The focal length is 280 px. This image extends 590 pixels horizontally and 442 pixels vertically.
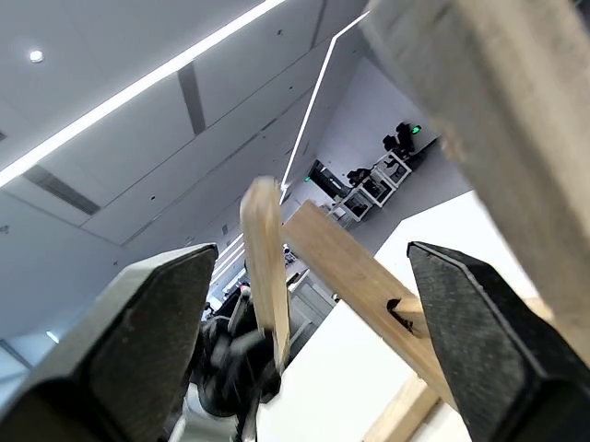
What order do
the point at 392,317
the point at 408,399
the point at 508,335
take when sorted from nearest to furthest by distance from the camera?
the point at 508,335, the point at 392,317, the point at 408,399

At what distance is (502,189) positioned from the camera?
0.072 meters

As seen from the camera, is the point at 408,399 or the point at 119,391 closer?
the point at 119,391

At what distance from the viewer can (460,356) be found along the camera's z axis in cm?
7.0

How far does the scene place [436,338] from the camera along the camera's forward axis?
0.084 metres

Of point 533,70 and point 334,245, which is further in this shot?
point 334,245

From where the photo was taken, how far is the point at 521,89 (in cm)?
5.9

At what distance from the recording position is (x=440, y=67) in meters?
0.068

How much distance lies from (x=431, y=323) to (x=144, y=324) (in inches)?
3.12

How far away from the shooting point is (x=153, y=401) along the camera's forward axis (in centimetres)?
6.6

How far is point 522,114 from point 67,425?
109mm

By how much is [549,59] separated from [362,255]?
0.552 ft

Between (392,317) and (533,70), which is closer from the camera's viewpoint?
(533,70)

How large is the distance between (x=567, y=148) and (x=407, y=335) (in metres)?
0.164

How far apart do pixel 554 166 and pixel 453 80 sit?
1.18 inches

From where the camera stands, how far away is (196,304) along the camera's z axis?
0.085 metres

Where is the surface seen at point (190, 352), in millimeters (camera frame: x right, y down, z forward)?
(-32, 34, 81)

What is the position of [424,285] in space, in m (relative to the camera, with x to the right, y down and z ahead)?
(0.040, 0.017, 0.090)

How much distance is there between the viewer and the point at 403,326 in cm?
19.9

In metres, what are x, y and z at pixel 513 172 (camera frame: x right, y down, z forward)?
(0.051, -0.015, 0.068)

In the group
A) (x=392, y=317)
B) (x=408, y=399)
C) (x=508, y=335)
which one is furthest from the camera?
(x=408, y=399)

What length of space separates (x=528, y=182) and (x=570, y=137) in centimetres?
1.2

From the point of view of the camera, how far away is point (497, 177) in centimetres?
7.1
